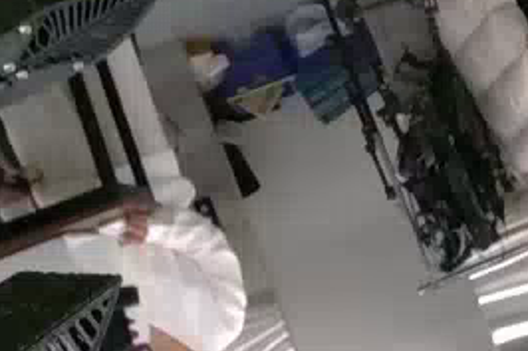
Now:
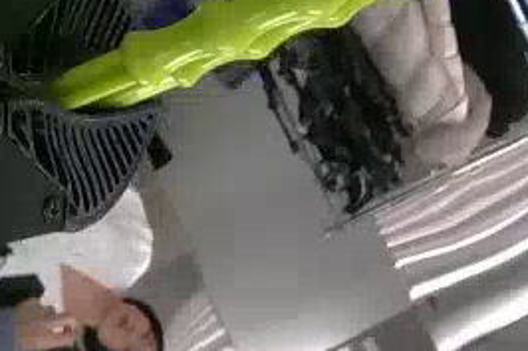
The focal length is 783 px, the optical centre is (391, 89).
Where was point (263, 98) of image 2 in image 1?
[360, 139]
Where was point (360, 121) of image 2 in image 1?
[463, 175]
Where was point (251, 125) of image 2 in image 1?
[342, 160]
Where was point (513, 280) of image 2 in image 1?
out of view
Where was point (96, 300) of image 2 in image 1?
out of view
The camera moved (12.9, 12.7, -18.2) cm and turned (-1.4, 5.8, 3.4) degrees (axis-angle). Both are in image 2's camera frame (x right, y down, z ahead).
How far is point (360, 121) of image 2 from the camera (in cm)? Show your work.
Match in image 1: (463, 175)
Lens distortion: small
Without the rotation = (463, 175) rotated by (1.4, -5.8, -3.4) degrees = (388, 153)
Shift in y = 153 - 121 = 32 px
Pixels from centre = 153 - 89 = 64 px
Depth = (focal length * move down - pixels from centre * move ahead) / shift = (783 * 12.7 - 64 * (-18.2)) / 32 = (9944.1 - (-1164.8)) / 32 = 11108.9 / 32 = 347.2 cm
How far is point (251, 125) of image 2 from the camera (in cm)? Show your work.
Match in image 1: (342, 160)
Lens distortion: small
Without the rotation = (342, 160) rotated by (1.4, -5.8, -3.4) degrees = (266, 147)
Shift in y = 147 - 125 = 22 px
Pixels from centre = 147 - 89 = 58 px
Depth = (focal length * move down - pixels from centre * move ahead) / shift = (783 * 12.7 - 58 * (-18.2)) / 22 = (9944.1 - (-1055.6)) / 22 = 10999.7 / 22 = 500.0 cm
